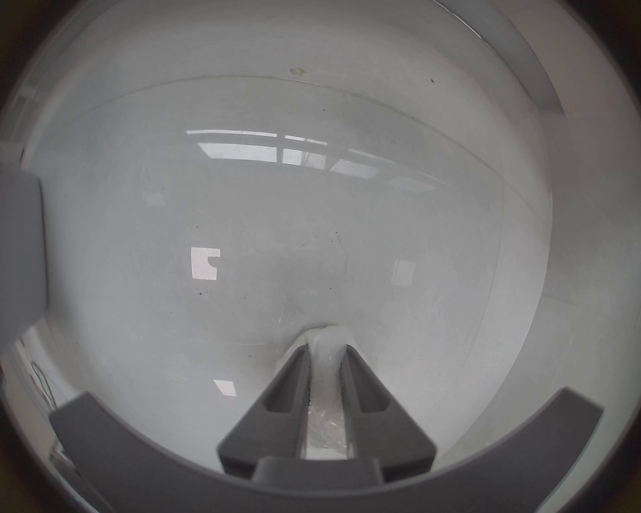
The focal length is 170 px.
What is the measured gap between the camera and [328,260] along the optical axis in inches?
4.31

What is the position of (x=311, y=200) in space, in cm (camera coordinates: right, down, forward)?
(-0.6, -3.4, 10.2)

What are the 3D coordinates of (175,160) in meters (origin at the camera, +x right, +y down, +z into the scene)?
(-0.089, -0.060, 0.077)

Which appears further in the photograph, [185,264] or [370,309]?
[370,309]

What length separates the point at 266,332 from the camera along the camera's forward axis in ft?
0.351

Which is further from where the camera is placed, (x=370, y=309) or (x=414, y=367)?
(x=414, y=367)

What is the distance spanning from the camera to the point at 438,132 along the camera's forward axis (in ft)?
0.379

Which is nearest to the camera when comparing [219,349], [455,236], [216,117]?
[216,117]

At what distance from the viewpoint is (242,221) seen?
0.309 ft

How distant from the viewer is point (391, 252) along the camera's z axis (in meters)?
0.119

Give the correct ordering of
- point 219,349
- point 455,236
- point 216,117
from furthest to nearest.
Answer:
point 455,236 > point 219,349 > point 216,117

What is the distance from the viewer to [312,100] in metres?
0.090

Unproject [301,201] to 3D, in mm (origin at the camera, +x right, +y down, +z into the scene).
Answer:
(-11, -33, 100)

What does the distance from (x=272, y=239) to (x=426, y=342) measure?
0.172 m

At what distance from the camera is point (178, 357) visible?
3.69 inches

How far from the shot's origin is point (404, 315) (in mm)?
131

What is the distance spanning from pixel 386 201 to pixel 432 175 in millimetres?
55

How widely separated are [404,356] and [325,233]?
0.453 feet

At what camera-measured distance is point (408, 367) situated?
0.478 feet

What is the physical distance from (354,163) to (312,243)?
0.059m

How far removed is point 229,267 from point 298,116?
0.104 metres

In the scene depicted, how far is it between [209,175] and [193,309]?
0.275 feet

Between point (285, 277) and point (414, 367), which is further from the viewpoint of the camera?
point (414, 367)
